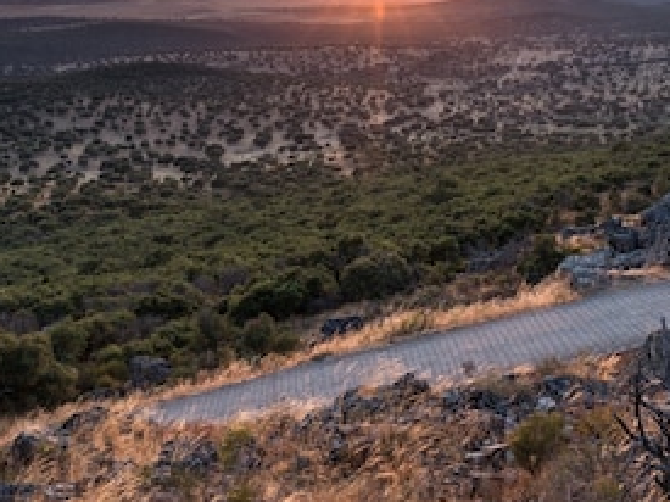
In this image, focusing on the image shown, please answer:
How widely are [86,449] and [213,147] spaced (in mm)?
48200

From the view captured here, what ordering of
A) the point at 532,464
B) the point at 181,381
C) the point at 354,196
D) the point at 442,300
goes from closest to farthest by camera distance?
1. the point at 532,464
2. the point at 181,381
3. the point at 442,300
4. the point at 354,196

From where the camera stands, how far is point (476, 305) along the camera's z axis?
54.3ft

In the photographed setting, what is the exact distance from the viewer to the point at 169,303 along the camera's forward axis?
72.6 feet

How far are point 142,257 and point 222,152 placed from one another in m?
27.5

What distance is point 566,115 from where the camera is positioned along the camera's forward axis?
6766 cm

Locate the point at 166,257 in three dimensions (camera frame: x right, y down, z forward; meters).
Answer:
(-5.66, 0.17, 29.94)

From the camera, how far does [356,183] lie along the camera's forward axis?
4270 centimetres

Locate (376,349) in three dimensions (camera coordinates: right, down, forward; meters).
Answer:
(0.69, 1.60, 14.62)

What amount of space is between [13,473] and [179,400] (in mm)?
4594

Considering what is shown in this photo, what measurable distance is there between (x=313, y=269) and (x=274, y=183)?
23.6m

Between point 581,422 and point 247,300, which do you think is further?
point 247,300

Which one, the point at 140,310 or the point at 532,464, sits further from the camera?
the point at 140,310

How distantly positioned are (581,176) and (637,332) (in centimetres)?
2130

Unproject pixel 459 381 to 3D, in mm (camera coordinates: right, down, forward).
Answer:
(1599, 1654, 11391)

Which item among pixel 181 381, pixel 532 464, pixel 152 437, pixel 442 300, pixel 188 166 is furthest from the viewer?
pixel 188 166

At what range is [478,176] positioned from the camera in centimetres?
3974

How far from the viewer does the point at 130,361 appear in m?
18.1

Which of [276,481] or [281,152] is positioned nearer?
[276,481]

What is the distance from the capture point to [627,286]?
15762 mm

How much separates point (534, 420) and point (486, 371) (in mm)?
4731

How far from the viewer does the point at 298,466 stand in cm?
819

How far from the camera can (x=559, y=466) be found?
219 inches
